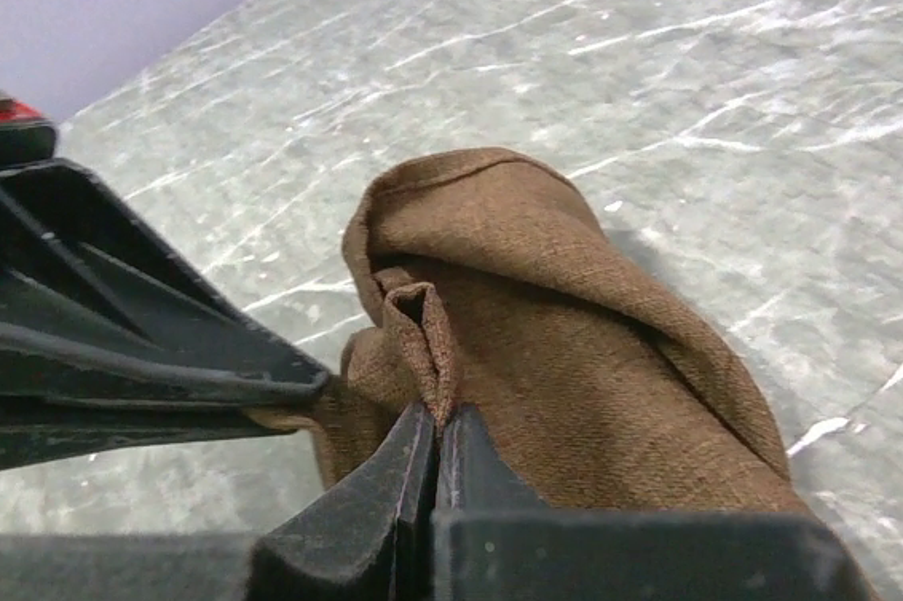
Query: tcp to the brown cloth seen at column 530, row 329 along the approach axis, how far
Give it in inches. Return JSON.
Result: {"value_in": 1.3}
Query: The gripper must shift which way to line up with the brown cloth, left or right? Return JSON.
Result: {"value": "right"}
